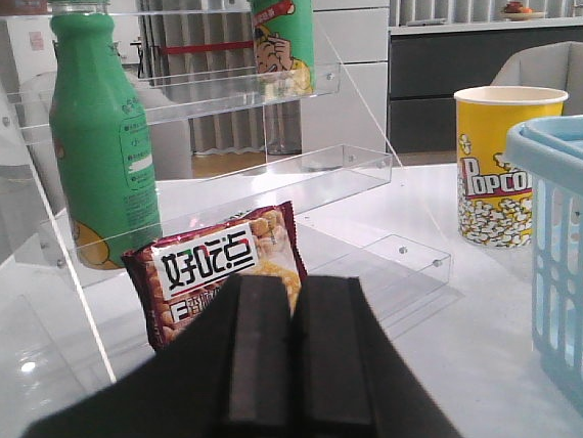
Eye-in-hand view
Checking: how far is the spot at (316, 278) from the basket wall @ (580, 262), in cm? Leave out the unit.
27.8

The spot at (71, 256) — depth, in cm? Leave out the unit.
37.1

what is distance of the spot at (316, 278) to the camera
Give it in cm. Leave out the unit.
11.4

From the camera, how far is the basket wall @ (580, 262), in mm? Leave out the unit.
325

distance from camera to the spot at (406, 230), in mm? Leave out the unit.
672

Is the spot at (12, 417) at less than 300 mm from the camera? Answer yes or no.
No.

